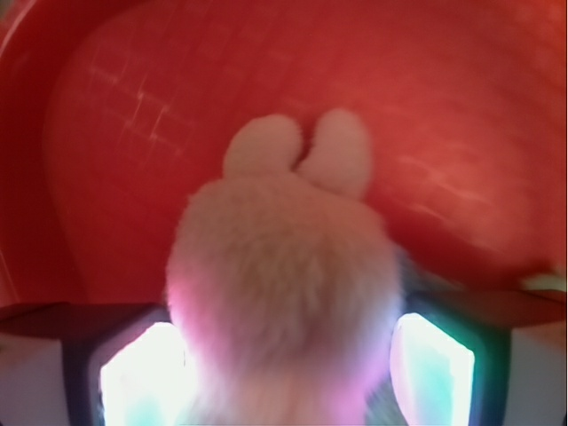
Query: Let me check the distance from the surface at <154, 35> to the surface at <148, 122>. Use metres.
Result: Roughly 0.024 metres.
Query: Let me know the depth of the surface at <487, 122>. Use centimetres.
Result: Approximately 7.4 centimetres.
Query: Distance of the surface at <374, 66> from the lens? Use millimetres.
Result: 76 millimetres, roughly.
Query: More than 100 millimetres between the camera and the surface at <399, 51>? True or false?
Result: false
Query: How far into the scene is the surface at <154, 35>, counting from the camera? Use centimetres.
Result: Its depth is about 8.1 centimetres.
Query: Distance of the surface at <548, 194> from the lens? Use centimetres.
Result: Close to 7.3 centimetres.
